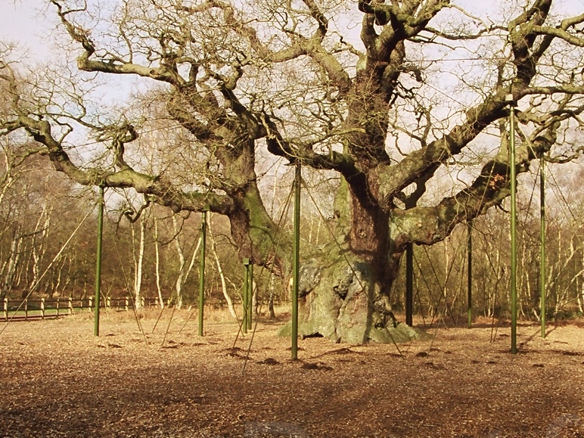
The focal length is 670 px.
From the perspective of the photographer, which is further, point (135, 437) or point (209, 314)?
point (209, 314)

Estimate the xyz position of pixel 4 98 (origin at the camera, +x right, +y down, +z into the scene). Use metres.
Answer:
(-6.91, -2.92, 17.10)

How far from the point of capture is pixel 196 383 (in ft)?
32.5

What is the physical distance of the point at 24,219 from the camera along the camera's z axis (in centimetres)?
3326

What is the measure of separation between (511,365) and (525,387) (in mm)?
2292

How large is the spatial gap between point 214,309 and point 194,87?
15505 millimetres

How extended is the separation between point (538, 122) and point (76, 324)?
1572 centimetres

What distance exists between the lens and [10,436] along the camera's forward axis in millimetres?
6725

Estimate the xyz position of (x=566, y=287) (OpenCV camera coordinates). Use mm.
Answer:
(11268, 2823, 26400)

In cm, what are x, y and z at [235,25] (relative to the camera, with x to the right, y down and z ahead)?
(-119, -421, 1476)

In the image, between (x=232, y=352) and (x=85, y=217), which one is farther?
(x=85, y=217)

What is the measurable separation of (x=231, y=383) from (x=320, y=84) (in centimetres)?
661

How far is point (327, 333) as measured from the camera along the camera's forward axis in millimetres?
15781

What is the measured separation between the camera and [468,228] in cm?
1692

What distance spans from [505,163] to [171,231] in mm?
22393

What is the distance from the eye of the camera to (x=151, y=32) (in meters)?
14.8

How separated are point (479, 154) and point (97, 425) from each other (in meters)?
10.7

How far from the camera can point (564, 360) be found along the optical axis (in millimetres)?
12248

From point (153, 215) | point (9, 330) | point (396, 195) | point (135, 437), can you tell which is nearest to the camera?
point (135, 437)

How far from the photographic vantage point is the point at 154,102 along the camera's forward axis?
15655 millimetres

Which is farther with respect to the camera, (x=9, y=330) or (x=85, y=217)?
(x=85, y=217)

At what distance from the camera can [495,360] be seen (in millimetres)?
12182

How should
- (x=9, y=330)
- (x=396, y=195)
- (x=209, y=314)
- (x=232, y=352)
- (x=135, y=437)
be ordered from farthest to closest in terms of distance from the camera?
(x=209, y=314), (x=9, y=330), (x=396, y=195), (x=232, y=352), (x=135, y=437)
